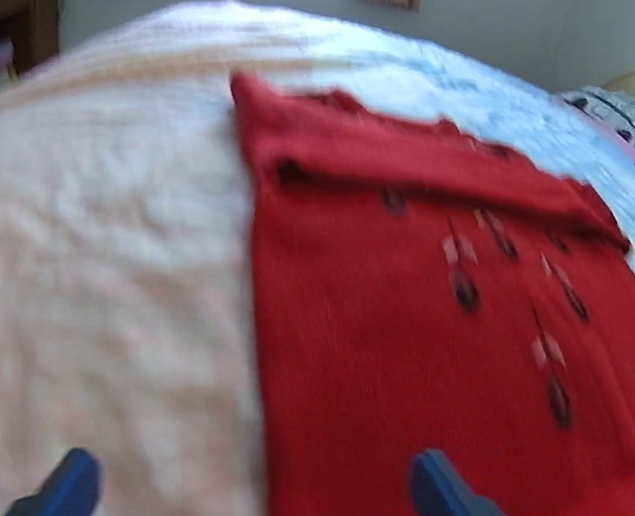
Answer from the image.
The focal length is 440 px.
(1) How far does the camera sit from the surface at (593,224)?
(A) 63.1 cm (B) 35.2 cm
Solution: (B)
(2) Depth of the surface at (475,26) from the viewer?
(A) 139.1 cm (B) 97.4 cm (C) 68.2 cm (D) 198.7 cm
Solution: (D)
(3) How far back from the lens is the surface at (6,253)?
(A) 9.1 cm (B) 18.2 cm
Solution: (B)
(4) Give me the range from the camera to the surface at (546,201).
(A) 35.5 cm (B) 18.4 cm
Solution: (A)
(5) What's the camera's distance to the surface at (5,145)?
(A) 13.7 cm (B) 7.2 cm (C) 26.4 cm
Solution: (C)
(6) Which is at less depth: the surface at (5,385) or the surface at (528,97)?
(A) the surface at (528,97) (B) the surface at (5,385)
Solution: (B)
(7) What distance separates the surface at (593,224) from the surface at (475,26)?
(A) 151.9 cm (B) 213.4 cm (C) 299.7 cm (D) 108.2 cm
Solution: (B)
(8) Measure how far the surface at (5,385) and the surface at (546,201) are from each other.
(A) 23.4 cm (B) 41.4 cm (C) 13.3 cm
Solution: (B)
